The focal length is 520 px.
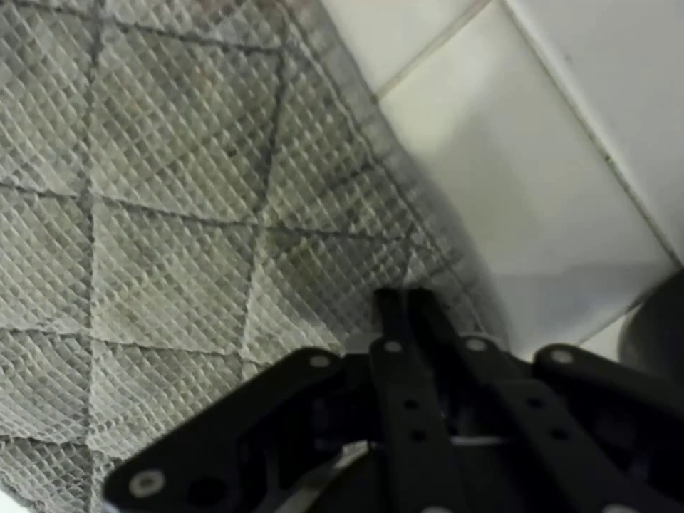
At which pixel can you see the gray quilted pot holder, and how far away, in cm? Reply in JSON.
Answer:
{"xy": [90, 278], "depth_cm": 16.5}

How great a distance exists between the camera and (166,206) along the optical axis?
0.16 metres

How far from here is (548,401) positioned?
10.0 centimetres

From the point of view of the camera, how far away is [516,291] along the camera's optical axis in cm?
17.8

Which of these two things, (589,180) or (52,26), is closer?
(52,26)

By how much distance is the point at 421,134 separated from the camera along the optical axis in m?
0.16

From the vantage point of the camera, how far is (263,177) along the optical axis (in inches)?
6.13

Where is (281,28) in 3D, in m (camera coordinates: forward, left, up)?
(0.141, 0.016, 0.062)

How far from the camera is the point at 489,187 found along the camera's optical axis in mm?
163

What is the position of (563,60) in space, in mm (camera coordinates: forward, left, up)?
(149, -62, 55)

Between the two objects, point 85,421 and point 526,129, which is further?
point 85,421

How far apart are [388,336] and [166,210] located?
0.256ft

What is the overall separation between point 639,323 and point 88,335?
185mm

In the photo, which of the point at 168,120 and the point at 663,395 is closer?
the point at 663,395

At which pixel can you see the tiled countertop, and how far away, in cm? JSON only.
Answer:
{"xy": [516, 142], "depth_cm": 15.8}

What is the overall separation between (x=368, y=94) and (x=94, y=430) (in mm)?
154

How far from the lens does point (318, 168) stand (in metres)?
0.16

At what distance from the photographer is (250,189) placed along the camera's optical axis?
157 millimetres

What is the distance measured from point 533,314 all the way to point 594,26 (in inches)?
3.52
